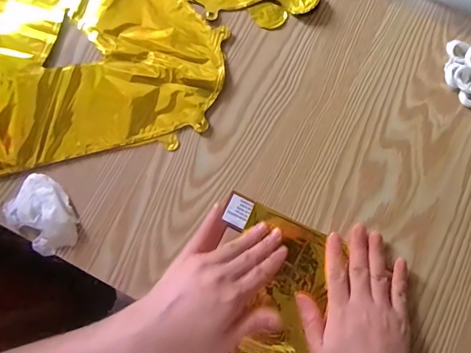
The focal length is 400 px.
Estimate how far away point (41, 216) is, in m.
0.394
